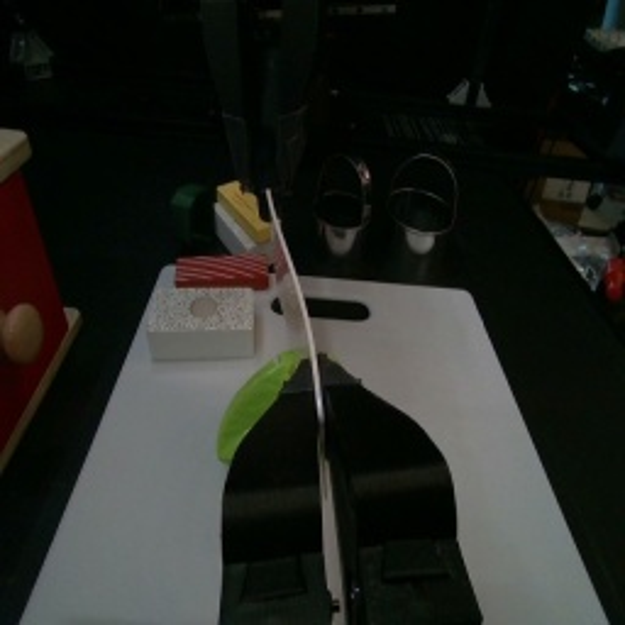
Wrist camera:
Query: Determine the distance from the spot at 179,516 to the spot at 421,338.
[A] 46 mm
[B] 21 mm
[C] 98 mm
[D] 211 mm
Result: D
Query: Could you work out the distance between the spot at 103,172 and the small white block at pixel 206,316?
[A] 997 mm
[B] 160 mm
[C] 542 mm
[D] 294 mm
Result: D
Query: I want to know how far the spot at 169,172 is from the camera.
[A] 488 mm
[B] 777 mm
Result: A
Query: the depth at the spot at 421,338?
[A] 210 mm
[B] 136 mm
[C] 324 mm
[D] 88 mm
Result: C
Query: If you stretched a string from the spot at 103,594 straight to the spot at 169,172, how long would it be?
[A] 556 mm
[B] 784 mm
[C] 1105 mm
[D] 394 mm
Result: D
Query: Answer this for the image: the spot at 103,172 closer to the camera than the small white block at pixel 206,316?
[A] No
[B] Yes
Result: A
